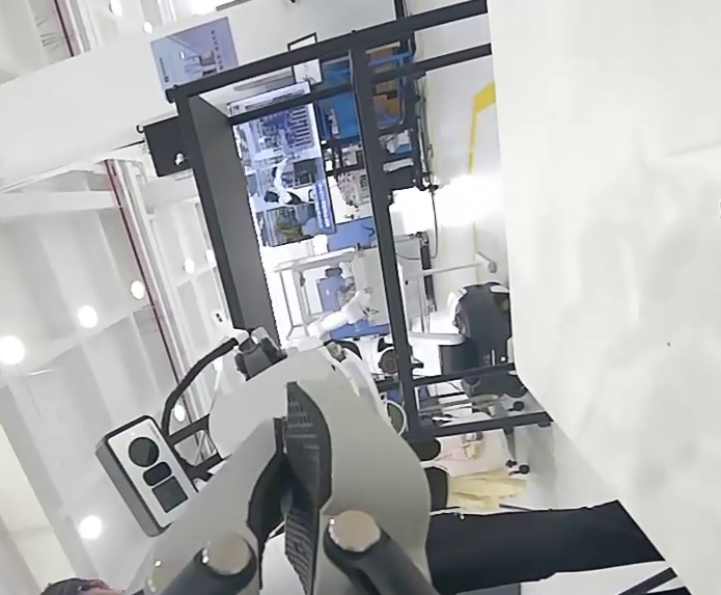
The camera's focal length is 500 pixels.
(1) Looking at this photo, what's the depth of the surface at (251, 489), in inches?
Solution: The surface at (251, 489) sits about 3.8 in away.
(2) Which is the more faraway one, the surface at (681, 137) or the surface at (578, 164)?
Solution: Looks like the surface at (578, 164).
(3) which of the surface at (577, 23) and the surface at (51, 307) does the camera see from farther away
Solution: The surface at (51, 307) is farther.
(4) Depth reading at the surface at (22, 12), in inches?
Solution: It's 136.6 in away.
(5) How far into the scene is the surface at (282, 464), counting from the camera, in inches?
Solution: Close to 4.3 in.
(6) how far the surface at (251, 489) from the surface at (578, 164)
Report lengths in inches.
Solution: Straight line: 16.6 in.
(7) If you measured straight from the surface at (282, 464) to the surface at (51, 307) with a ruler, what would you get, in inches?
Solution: My estimate is 154.2 in.
